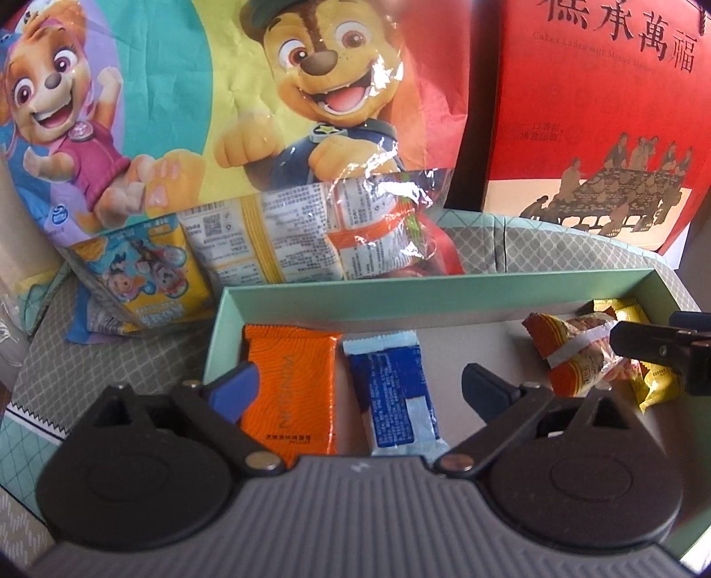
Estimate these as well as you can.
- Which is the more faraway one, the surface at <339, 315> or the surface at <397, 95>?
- Between the surface at <339, 315> and the surface at <397, 95>, the greater distance from the camera belongs to the surface at <339, 315>.
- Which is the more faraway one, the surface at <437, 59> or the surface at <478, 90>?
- Between the surface at <437, 59> and the surface at <478, 90>, the greater distance from the camera belongs to the surface at <478, 90>.
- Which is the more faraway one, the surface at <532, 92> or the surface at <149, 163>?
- Between the surface at <532, 92> and the surface at <149, 163>, the greater distance from the camera belongs to the surface at <532, 92>.
